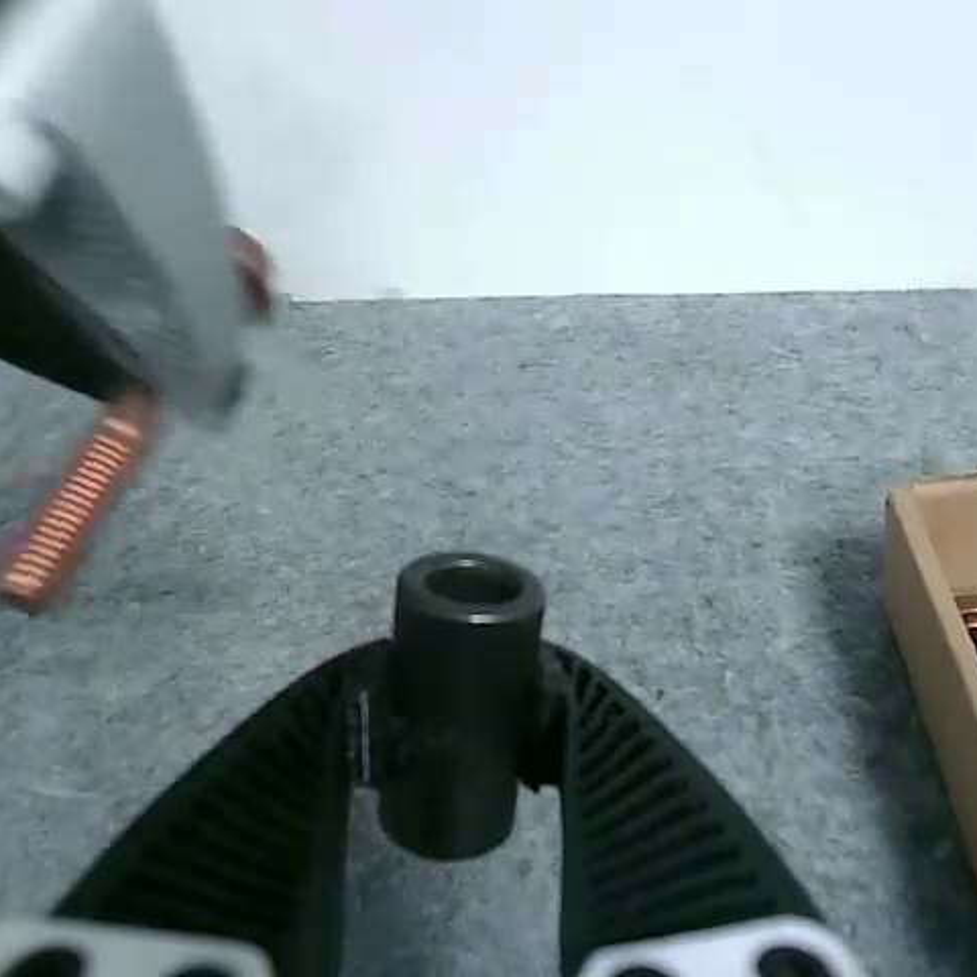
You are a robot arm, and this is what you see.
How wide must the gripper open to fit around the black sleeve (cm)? 2.2
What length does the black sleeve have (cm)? 4.0
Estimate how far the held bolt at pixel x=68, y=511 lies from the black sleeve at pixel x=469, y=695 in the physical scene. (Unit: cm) 6.3
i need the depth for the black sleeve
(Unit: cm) 11.2
